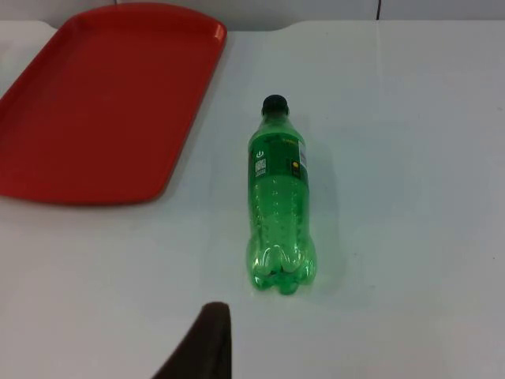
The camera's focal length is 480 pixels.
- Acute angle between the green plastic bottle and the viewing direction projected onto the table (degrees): 5
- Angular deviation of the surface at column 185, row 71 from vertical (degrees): 90
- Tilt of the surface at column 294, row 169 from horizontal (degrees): 28
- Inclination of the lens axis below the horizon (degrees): 49
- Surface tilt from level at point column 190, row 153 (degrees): 0
